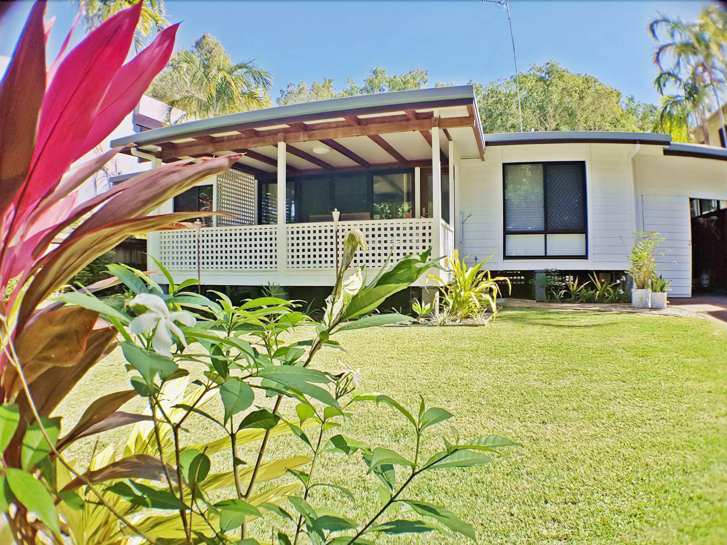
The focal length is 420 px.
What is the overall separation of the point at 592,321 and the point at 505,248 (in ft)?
10.0

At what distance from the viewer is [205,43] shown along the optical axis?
91.4 inches

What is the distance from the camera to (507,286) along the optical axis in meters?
6.68

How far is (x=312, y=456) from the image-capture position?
62.9 inches

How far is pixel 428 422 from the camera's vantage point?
0.40 meters

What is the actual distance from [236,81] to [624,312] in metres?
4.11

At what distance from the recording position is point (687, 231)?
2.97 metres

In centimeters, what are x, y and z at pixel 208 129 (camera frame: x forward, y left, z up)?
(504, 184, 170)

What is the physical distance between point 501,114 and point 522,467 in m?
7.24

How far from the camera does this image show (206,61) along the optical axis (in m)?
2.38

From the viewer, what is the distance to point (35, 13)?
29cm

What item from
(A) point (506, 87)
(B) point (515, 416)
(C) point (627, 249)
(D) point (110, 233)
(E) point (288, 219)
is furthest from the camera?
(E) point (288, 219)

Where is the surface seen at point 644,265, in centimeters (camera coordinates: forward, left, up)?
(480, -318, 8)

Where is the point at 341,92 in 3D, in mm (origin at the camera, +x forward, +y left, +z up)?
(7969, 420, 3397)

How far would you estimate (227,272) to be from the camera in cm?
577

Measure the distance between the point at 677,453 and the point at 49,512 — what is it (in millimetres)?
1542

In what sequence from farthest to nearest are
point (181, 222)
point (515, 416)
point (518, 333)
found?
point (518, 333), point (515, 416), point (181, 222)

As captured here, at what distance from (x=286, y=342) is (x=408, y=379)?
0.99 meters

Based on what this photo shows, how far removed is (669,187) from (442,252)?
132 inches

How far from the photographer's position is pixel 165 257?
614cm

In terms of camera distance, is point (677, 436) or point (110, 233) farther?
point (677, 436)

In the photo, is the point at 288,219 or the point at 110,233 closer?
the point at 110,233
